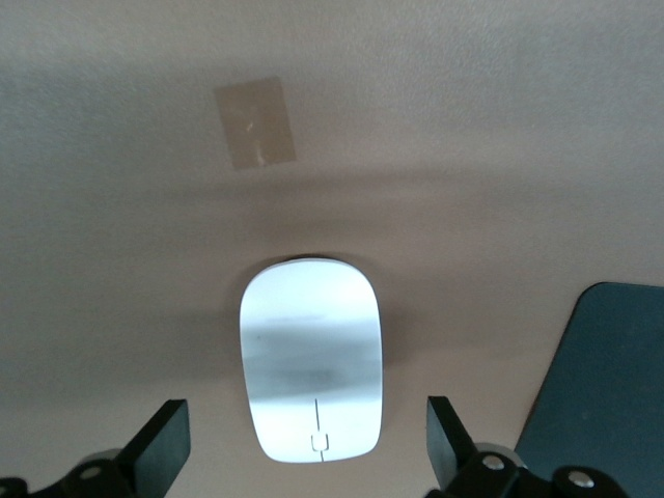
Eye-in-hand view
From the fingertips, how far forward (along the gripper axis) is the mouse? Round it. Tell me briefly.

Close to 0.01 m.

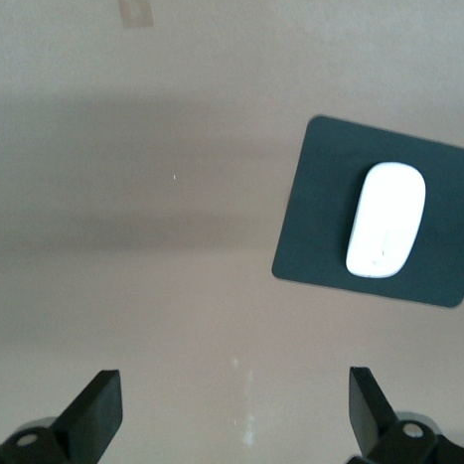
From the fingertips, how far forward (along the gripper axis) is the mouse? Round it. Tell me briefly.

Close to 0.19 m.

